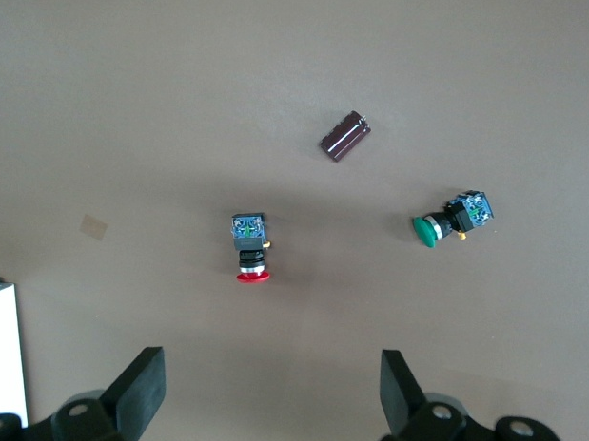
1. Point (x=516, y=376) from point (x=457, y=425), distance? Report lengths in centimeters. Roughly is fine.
45 cm
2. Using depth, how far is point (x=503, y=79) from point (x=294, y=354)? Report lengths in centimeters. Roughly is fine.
40 cm
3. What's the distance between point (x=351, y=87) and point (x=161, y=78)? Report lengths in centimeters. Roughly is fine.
21 cm
